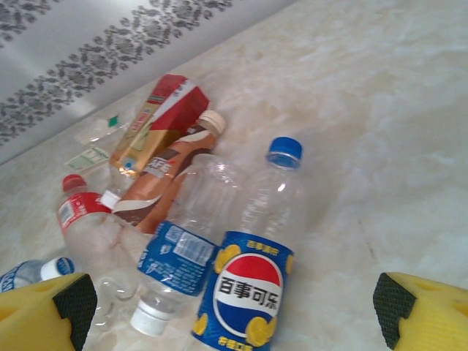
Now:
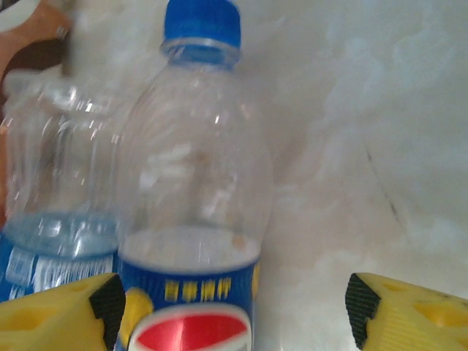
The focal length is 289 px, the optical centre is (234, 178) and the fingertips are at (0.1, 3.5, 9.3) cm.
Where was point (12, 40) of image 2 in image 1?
[193, 145]
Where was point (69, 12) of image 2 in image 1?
[217, 140]
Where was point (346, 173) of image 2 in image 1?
[347, 230]
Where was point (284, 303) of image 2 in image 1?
[302, 303]
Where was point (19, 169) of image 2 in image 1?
[186, 195]
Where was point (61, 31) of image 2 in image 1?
[211, 146]
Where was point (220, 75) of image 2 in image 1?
[290, 172]
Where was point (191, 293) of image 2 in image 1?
[259, 248]
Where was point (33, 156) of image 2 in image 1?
[196, 190]
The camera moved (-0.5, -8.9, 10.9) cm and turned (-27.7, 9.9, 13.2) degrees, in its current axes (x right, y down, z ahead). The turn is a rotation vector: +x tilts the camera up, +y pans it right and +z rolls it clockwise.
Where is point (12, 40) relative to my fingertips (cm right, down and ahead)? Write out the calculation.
Same point in image 1: (193, 145)
Lens distortion: small
With the camera's turn undone = (193, 145) rotated by (27.7, -9.9, -13.2) degrees = (99, -2)
Disparity in x = 99 - 12 = 87 px
Pixels from centre = 99 - 234 = -135 px
Depth = (focal length · move right - pixels from centre · move ahead) / disparity = (289 · (-0.5) - (-135) · 10.9) / 87 = (-144.5 - (-1471.5)) / 87 = 1327 / 87 = 15.3 cm
Right of the camera ≈ -11.9 cm
Down from the camera ≈ -7.4 cm
Offset = (right, down, depth) - fingertips = (-11.9, -7.4, 15.3) - (0.1, 3.5, 9.3) = (-12.0, -10.9, 6.0) cm
If I closed now, would that point be between the fingertips? no
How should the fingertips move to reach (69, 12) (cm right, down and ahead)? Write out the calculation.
Same point in image 1: (217, 140)
Lens distortion: small
With the camera's turn undone = (217, 140) rotated by (27.7, -9.9, -13.2) degrees = (127, -15)
Disparity in x = 127 - 69 = 58 px
Pixels from centre = 127 - 234 = -107 px
Depth = (focal length · move right - pixels from centre · move ahead) / disparity = (289 · (-0.5) - (-107) · 10.9) / 58 = (-144.5 - (-1166.3)) / 58 = 1021.8 / 58 = 17.6 cm
Right of the camera ≈ -10.2 cm
Down from the camera ≈ -10.3 cm
Offset = (right, down, depth) - fingertips = (-10.2, -10.3, 17.6) - (0.1, 3.5, 9.3) = (-10.3, -13.8, 8.3) cm
If I closed now, would that point be between the fingertips? no
